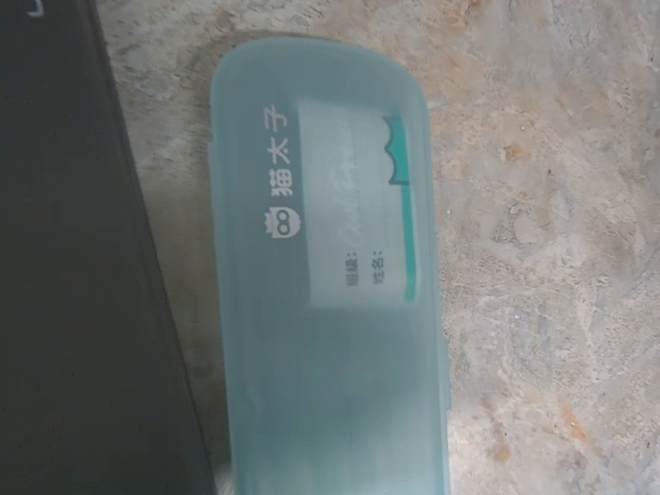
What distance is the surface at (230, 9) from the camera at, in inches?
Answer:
Roughly 5.9 in
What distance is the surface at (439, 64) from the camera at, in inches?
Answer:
Roughly 6.5 in
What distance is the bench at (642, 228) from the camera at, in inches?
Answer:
Roughly 7.1 in
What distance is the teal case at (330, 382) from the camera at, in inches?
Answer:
Roughly 5.2 in
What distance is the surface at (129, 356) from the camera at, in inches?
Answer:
Roughly 4.5 in
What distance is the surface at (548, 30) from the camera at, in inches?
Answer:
Roughly 7.0 in
